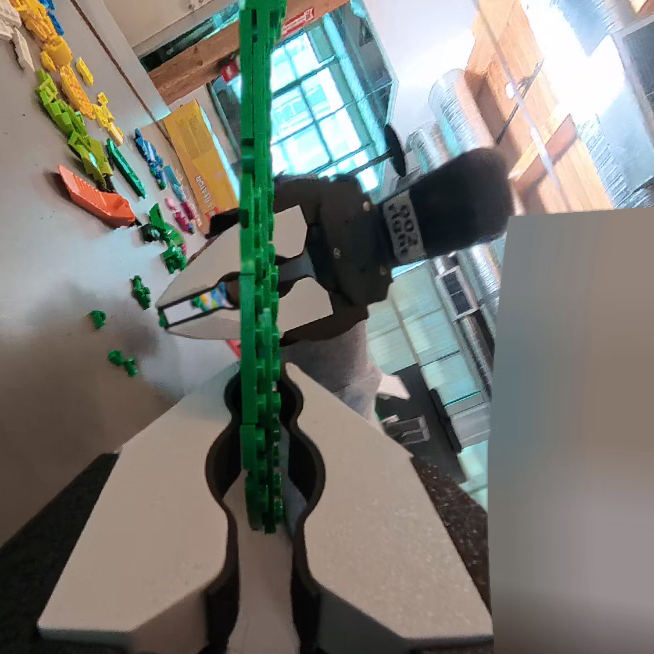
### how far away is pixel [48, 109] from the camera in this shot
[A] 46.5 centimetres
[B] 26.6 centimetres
B

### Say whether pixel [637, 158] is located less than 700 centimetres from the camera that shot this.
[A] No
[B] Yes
B

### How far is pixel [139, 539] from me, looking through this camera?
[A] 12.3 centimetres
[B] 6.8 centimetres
B

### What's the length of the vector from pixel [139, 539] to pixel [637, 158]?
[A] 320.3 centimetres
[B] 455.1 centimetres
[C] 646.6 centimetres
A

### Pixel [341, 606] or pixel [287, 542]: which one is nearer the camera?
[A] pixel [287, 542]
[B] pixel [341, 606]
B

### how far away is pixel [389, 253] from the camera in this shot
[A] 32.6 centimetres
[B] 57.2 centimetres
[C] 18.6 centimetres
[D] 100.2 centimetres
A

